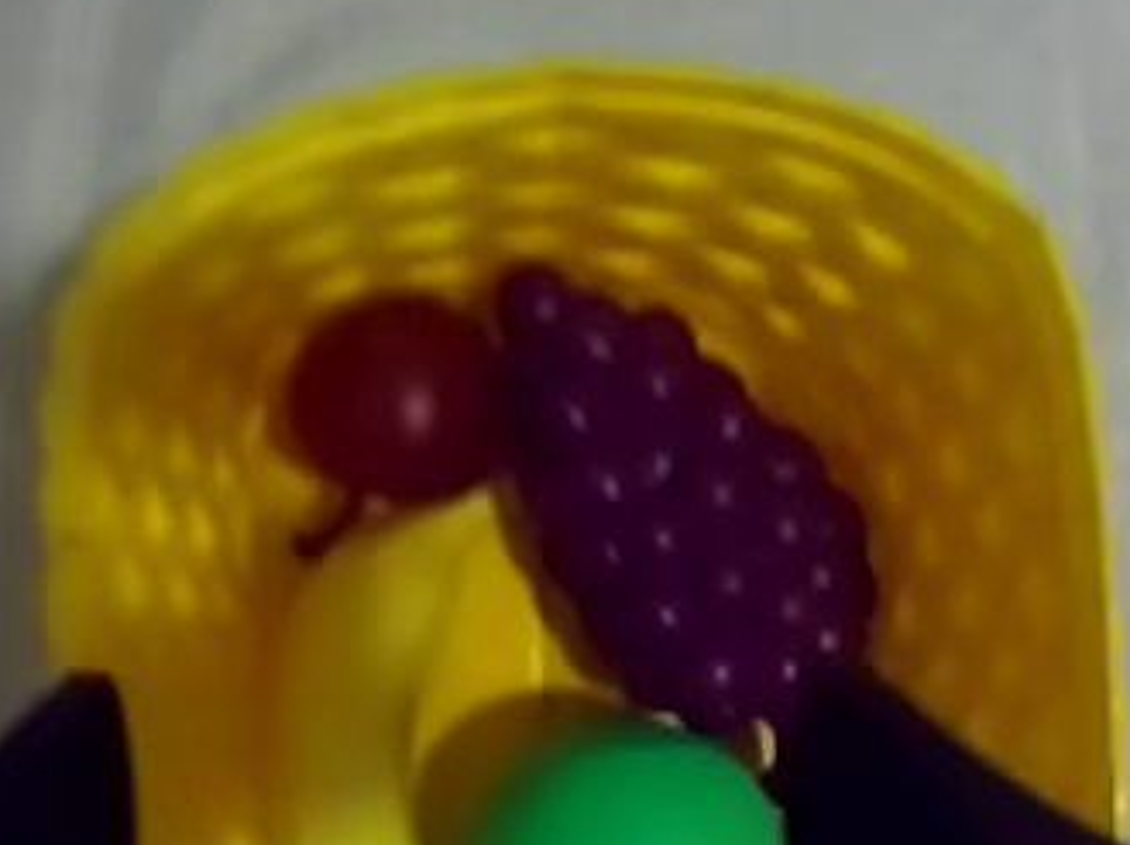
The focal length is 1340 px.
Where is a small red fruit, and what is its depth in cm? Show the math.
Position in the image: (389, 393)
Edge pixels: (294, 430), (499, 408)
Size in pixels = sqrt((499 - 294)**2 + (430 - 408)**2) = 206 px
Actual size ~ 4.7 cm
Depth = focal length * actual size / size in pixels = 1340 * 4.7 / 206 = 30.6 cm
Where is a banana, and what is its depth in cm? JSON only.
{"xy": [362, 712], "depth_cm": 29.3}
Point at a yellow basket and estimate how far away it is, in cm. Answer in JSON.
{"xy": [932, 297], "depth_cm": 25.3}
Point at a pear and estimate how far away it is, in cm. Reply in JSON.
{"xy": [626, 843], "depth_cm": 25.9}
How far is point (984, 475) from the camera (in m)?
0.25
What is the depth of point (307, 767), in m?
0.29
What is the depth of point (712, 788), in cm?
26.7
